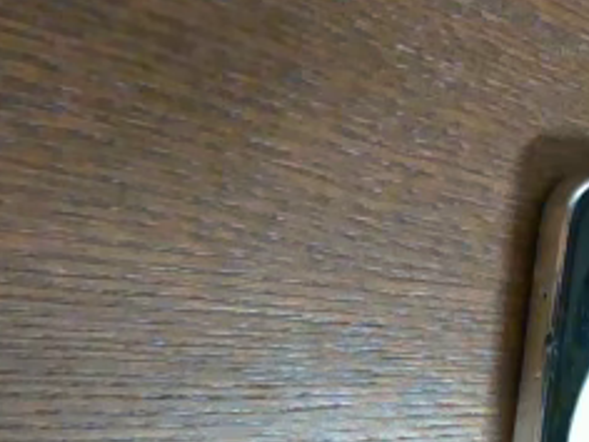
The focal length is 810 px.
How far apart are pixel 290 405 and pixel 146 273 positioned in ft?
0.10

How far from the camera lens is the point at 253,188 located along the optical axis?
11.4 centimetres

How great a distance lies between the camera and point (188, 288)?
0.11 m

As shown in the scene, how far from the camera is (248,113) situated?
0.11 m

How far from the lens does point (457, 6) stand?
126 mm

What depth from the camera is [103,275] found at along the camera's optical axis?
10.7 centimetres

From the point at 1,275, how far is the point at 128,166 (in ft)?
0.06

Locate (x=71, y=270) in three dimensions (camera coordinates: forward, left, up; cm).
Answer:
(10.5, 2.6, -0.6)

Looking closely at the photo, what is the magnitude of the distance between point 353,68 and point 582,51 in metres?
0.05

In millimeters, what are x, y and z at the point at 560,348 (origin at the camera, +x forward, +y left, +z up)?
(134, -46, -22)

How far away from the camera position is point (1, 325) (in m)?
0.10

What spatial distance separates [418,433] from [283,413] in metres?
0.03

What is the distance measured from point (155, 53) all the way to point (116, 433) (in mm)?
48

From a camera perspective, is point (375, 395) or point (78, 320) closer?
point (78, 320)

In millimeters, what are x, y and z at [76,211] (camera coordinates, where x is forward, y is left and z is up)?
(104, 25, 1)

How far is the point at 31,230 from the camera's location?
0.336ft

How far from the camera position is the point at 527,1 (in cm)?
13.2

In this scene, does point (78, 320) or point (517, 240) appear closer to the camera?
point (78, 320)

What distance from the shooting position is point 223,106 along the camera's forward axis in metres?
0.11

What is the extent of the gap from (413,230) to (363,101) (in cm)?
2.2
